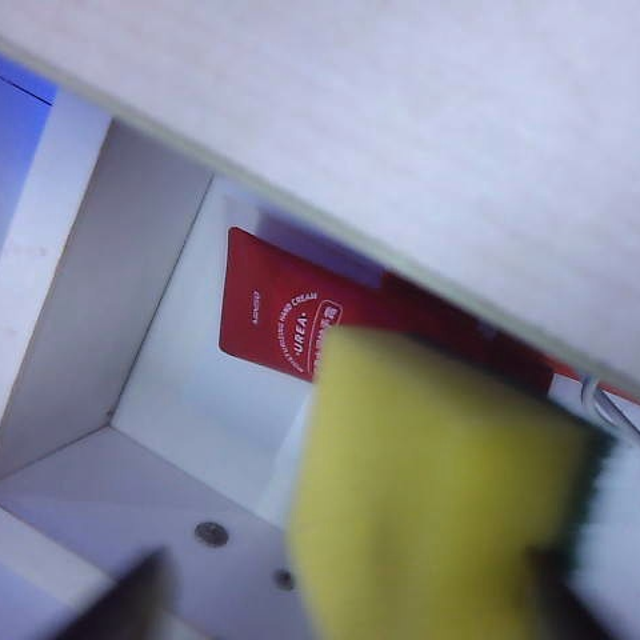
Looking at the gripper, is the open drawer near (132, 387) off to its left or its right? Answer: Left
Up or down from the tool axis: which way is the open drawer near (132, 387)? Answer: Down
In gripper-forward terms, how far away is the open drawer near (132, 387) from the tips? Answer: About 0.132 m
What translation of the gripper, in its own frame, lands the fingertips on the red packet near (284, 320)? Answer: 0.035 m left, then 0.029 m down, then 0.116 m forward
